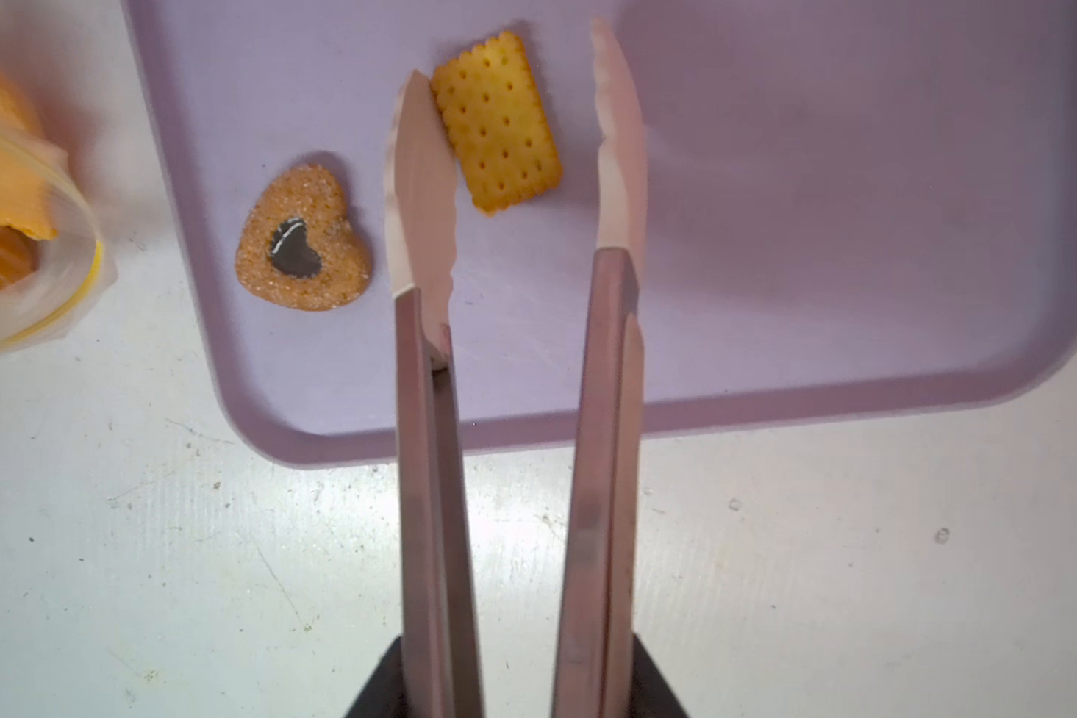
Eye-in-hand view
**open gripper how much for the heart cookie at pixel 305,248, in cm? Just the number.**
4.9

**How far is the tray at pixel 869,205 located from the heart cookie at pixel 305,248, in cm? Just the number.**
20.5

**please estimate depth for the cracker at pixel 496,122
Report lengths in cm. Just the number.**
17.2

